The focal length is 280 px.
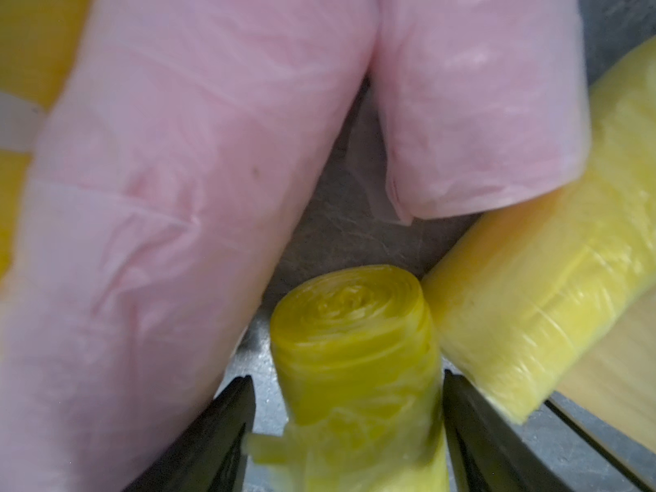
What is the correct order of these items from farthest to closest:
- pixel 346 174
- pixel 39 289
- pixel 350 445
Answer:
pixel 346 174, pixel 350 445, pixel 39 289

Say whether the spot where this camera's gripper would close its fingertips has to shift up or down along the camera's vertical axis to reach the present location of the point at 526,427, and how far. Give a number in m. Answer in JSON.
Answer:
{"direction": "down", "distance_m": 0.050}

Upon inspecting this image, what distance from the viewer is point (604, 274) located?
8.0cm

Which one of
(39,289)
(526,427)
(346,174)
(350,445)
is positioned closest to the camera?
(39,289)

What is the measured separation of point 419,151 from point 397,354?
0.171ft

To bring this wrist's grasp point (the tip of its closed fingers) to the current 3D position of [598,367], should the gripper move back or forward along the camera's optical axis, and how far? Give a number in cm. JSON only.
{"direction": "forward", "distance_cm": 4.4}

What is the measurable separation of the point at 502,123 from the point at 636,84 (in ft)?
0.213

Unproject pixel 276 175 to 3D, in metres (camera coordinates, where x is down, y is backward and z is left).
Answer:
(-0.015, -0.061, 0.011)

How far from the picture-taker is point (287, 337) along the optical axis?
3.24 inches

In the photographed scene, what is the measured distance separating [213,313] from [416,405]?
0.195 ft

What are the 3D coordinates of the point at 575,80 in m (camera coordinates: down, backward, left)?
(-0.040, -0.066, -0.064)

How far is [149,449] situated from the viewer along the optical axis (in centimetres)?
6.8

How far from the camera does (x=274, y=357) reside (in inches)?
3.38

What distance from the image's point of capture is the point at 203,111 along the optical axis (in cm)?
5.4

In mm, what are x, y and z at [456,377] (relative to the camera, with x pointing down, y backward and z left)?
(39, -86, -41)

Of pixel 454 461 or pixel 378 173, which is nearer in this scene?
pixel 454 461

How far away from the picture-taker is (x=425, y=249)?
0.382 feet

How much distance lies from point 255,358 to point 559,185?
0.383 feet

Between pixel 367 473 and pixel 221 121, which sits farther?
pixel 367 473

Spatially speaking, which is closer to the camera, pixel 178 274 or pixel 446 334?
pixel 178 274

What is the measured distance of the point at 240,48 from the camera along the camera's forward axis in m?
0.053

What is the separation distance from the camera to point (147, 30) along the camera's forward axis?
5.1 cm

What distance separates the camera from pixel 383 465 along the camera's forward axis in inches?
3.03

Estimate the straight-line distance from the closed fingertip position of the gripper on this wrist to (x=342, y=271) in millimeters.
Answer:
42

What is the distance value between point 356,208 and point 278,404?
8.5cm

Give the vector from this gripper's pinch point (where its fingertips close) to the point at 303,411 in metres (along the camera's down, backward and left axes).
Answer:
(-0.005, 0.018, 0.012)
